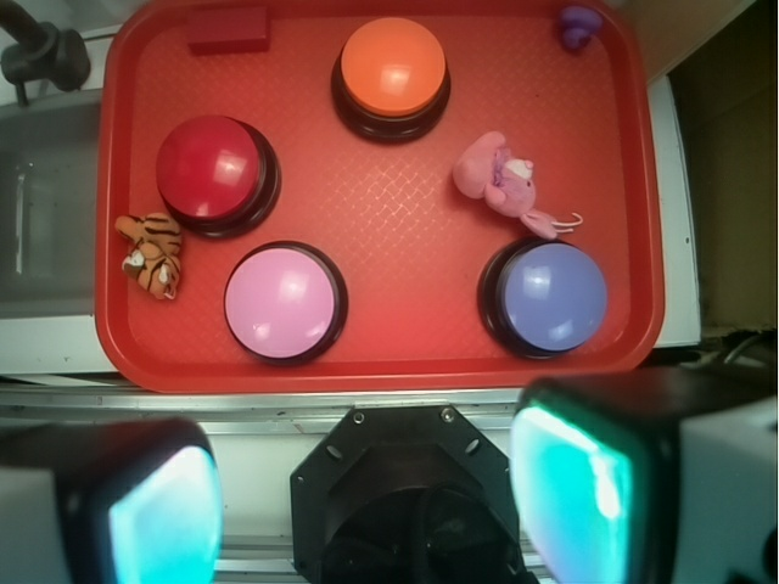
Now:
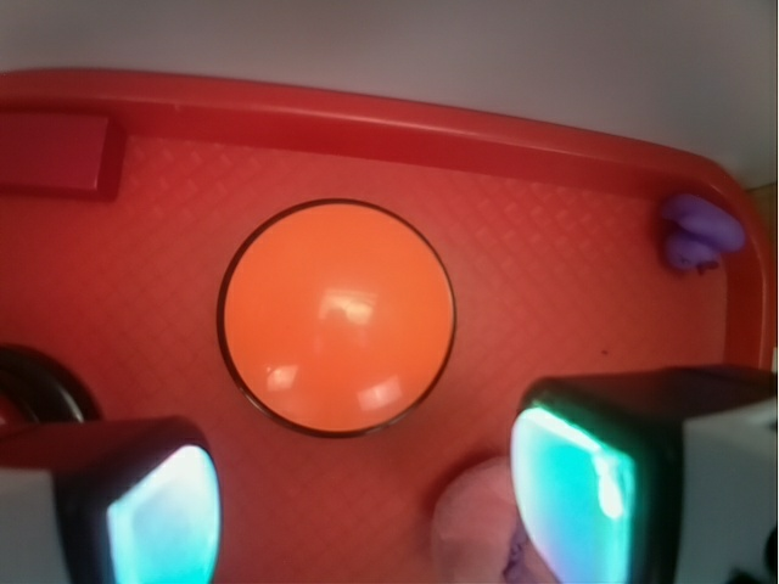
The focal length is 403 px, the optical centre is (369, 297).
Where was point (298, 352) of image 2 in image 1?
[376, 79]
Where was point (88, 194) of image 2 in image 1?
[258, 42]
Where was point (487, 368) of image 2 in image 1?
[472, 108]
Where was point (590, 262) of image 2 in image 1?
[522, 52]
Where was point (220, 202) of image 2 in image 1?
[323, 44]
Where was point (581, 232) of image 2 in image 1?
[514, 38]
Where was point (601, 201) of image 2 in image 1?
[523, 21]
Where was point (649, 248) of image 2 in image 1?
[555, 42]
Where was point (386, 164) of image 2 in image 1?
[404, 16]
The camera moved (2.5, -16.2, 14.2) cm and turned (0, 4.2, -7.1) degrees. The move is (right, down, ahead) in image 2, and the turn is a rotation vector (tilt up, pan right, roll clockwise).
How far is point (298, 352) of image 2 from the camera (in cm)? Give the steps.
Same point in image 1: (376, 79)
Lens distortion: small
Without the rotation = (376, 79) rotated by (0, -4.2, 7.1) degrees = (373, 80)
Disparity in y = 80 - 352 = -272 px
Pixels from centre = 80 - 297 = -217 px
Depth = (focal length * move down - pixels from centre * move ahead) / disparity = (403 * (-16.2) - (-217) * 14.2) / (-272) = (-6528.6 - (-3081.4)) / (-272) = -3447.2 / (-272) = 12.7 cm
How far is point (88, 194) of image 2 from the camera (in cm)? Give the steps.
Same point in image 1: (258, 42)
Lens distortion: too large to triangulate
Depth ~ 14.2 cm
